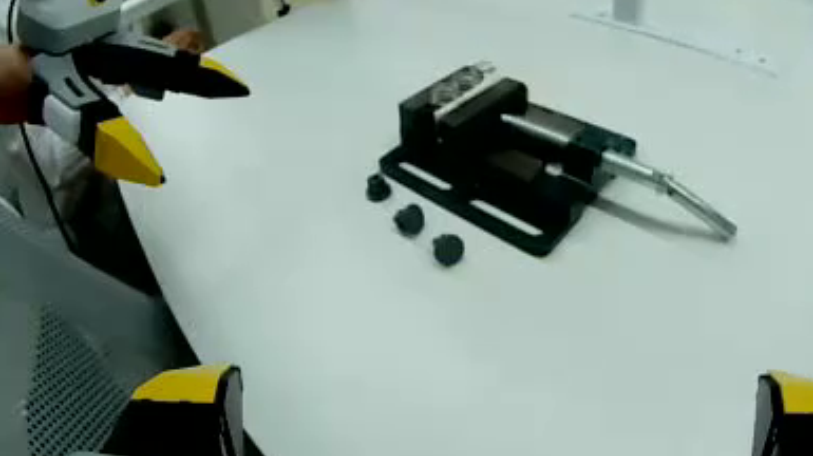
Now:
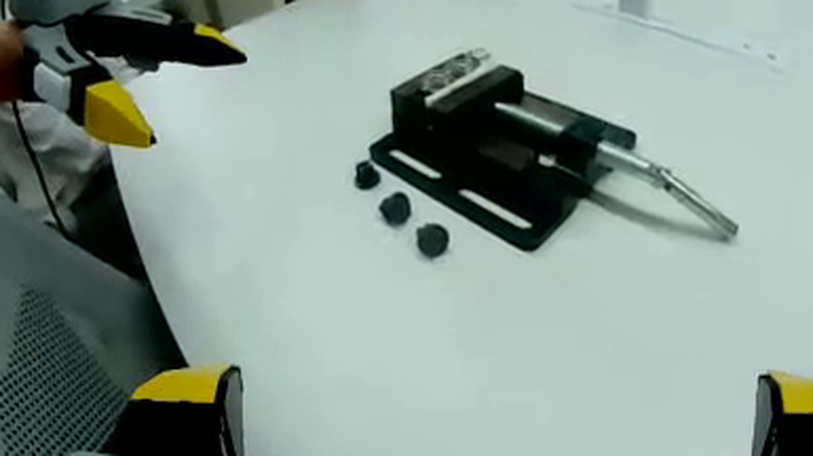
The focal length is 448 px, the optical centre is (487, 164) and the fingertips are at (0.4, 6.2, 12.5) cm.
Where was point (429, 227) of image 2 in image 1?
[445, 237]
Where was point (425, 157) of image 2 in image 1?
[435, 169]
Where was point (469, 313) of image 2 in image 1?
[479, 320]
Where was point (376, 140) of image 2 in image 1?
[386, 153]
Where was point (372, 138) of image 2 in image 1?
[382, 151]
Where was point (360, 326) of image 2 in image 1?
[378, 334]
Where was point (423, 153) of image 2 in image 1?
[433, 165]
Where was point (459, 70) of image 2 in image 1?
[465, 83]
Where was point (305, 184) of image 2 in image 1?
[316, 199]
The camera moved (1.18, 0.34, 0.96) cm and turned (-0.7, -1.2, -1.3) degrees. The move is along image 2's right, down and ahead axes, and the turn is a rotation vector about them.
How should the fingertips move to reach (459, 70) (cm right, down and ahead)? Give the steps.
Same point in image 1: (465, 83)
Lens distortion: small
With the camera's turn undone = (465, 83) rotated by (0.7, 1.2, 1.3) degrees = (476, 77)
Shift in x = 476 - 459 = 17 px
Pixels from centre = 476 - 487 = -11 px
Depth = (focal length * move right - pixels from centre * move ahead) / shift = (448 * 1.18 - (-11) * 0.96) / 17 = (528.64 - (-10.56)) / 17 = 539.2 / 17 = 31.7 cm
Right of the camera ~ -2.1 cm
Down from the camera ~ -6.8 cm
From the fingertips = (right, down, depth) - fingertips = (-2.1, -6.8, 31.7) - (0.4, 6.2, 12.5) = (-2.5, -13.0, 19.2) cm
Between the fingers? no
